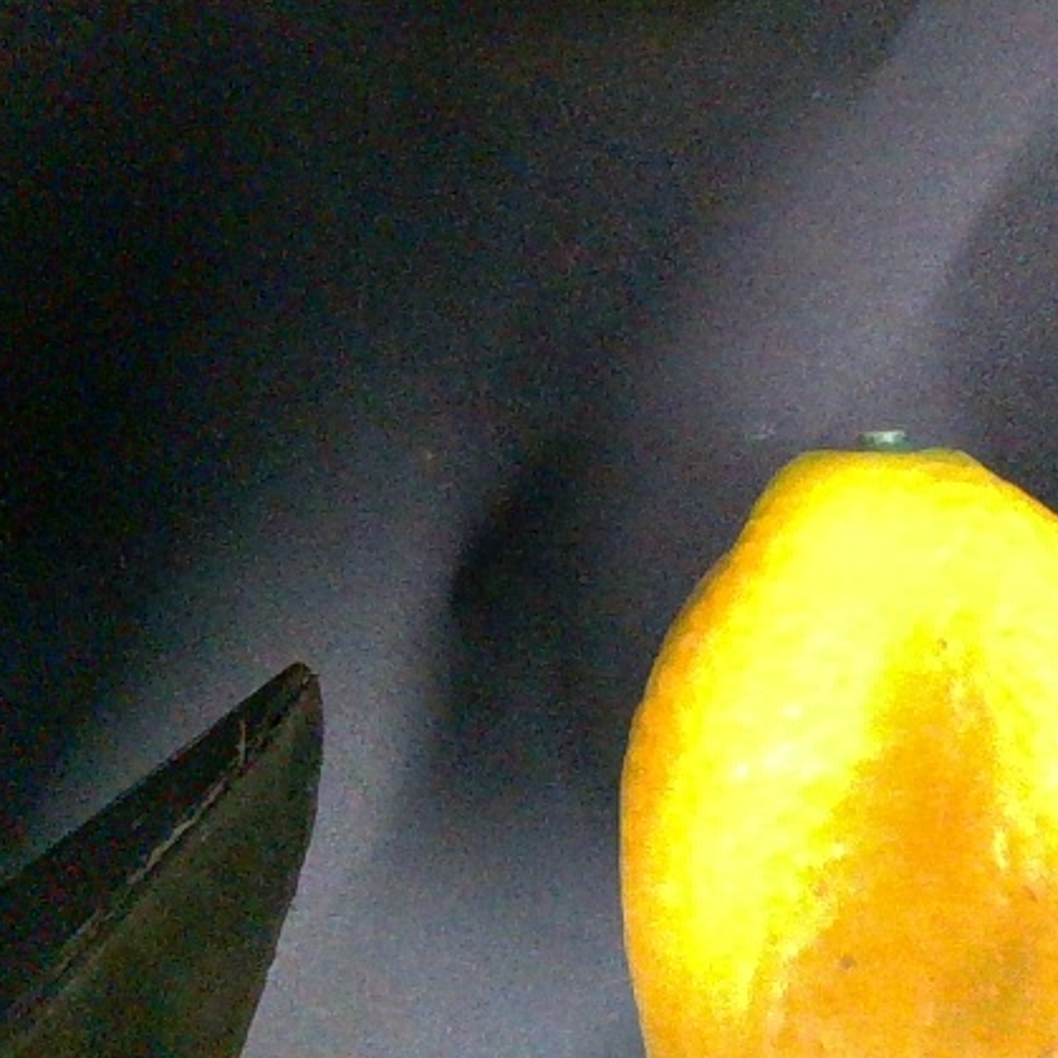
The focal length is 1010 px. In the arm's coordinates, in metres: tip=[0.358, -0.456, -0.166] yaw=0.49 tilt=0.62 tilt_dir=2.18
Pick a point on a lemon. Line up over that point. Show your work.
Lemon: at (930, 778)
Going straight down, the gripper lands at: (731, 709)
Error right in the picture ≈ 0.015 m
Error up in the picture ≈ -0.002 m
Picture right, in the arm's axes = (cos(yaw), sin(yaw)) = (cos(0.49), sin(0.49)) = (0.882, 0.471)
Picture up, in the arm's axes = (-sin(yaw), cos(yaw)) = (-0.471, 0.882)
Move = error right × picture right + error up × picture up = 0.015 × (0.882, 0.471) + (-0.002) × (-0.471, 0.882) = (0.014, 0.005) m
Goal = tip + move = (0.358, -0.456) + (0.014, 0.005) = (0.372, -0.451) m
Distance to move = √(0.014² + 0.005²) = 0.015 m
Lined up already (within 0.02 m)? 0.015 < 0.02, so yes
